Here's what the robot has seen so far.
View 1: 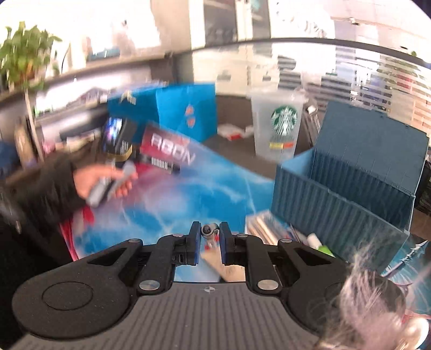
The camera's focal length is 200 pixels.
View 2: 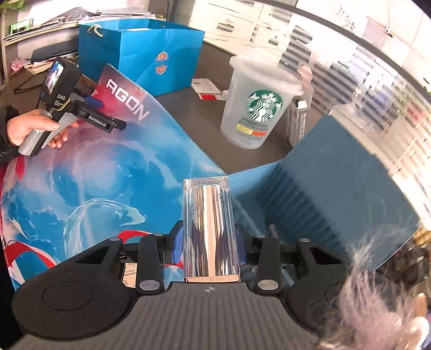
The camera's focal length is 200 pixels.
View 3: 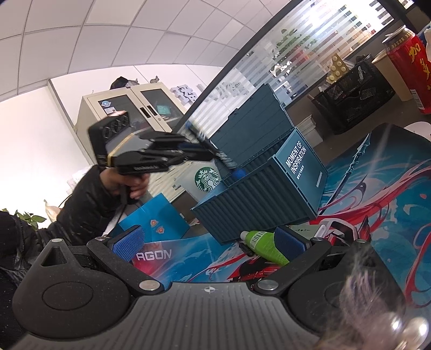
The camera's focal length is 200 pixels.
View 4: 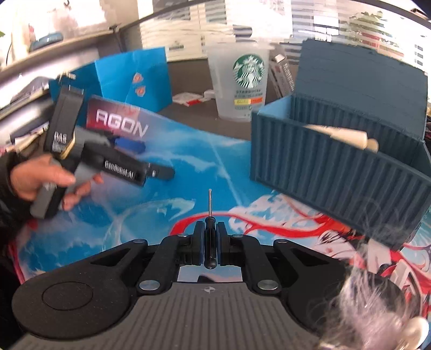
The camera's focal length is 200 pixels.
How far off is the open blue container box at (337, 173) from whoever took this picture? 16.9 cm
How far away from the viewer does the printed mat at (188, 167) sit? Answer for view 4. 30.5 cm
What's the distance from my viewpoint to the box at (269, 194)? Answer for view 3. 25.0 cm
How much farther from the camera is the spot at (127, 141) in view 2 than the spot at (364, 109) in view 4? 17.4 cm
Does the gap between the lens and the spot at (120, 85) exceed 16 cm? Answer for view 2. yes
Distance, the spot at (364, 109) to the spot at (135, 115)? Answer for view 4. 42.6 cm
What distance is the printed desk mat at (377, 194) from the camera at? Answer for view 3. 15.4 cm
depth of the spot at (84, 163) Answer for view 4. 20.2 cm
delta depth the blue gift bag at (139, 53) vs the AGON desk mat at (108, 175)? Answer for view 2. 6.7 cm
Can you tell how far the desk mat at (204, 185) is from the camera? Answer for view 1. 43.3 cm
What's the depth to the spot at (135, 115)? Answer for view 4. 40.7 cm
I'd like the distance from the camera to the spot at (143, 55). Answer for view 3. 237.2 cm
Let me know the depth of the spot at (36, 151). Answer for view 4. 48.0 cm
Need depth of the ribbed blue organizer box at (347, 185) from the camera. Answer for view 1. 29.3 cm
